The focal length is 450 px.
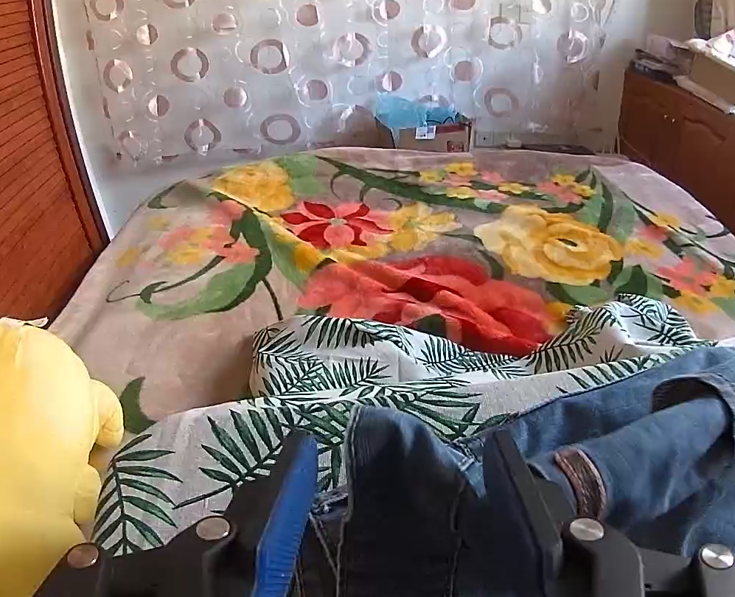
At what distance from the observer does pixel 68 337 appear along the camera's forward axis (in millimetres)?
587

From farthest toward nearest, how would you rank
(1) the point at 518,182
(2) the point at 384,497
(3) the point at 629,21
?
(3) the point at 629,21
(1) the point at 518,182
(2) the point at 384,497

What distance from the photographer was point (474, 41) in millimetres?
1550

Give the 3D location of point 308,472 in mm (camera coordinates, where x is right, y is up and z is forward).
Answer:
(-14, -40, 101)

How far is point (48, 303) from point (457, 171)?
959 millimetres

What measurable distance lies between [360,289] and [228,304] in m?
0.207

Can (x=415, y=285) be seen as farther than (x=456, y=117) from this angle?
No

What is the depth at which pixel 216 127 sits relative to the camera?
1.652 m

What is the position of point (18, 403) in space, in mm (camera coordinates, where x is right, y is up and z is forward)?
(-319, -86, 316)

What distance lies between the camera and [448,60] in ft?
5.244

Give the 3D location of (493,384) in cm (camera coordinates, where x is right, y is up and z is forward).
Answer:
(7.0, -4.7, 24.3)

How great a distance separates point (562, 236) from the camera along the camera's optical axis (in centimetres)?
83.5

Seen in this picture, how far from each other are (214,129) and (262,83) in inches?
10.27

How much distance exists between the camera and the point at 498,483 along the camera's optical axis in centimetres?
9.2

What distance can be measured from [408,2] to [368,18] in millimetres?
164

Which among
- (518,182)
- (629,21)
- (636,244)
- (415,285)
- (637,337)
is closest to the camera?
(637,337)

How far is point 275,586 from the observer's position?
6.8cm

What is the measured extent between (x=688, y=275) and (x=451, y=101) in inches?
49.16

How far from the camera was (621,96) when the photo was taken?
166.4 cm

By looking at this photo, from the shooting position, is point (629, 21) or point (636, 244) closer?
point (636, 244)

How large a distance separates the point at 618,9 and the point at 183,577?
2.156m

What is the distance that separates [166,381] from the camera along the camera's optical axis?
515 millimetres

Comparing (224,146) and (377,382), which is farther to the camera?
(224,146)
